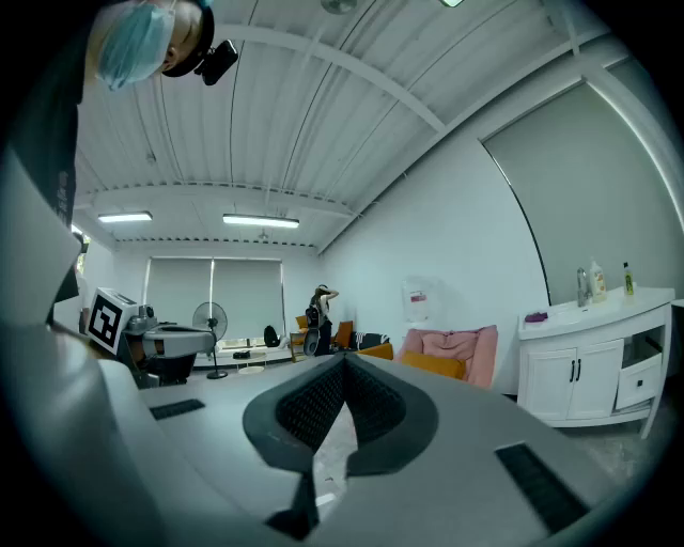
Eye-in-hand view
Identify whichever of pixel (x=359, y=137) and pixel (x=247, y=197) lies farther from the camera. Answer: Pixel (x=247, y=197)
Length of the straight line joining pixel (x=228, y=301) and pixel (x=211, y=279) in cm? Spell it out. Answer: Sixty-eight centimetres
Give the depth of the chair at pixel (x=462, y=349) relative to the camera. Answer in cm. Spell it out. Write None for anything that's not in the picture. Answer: Seventy-six centimetres
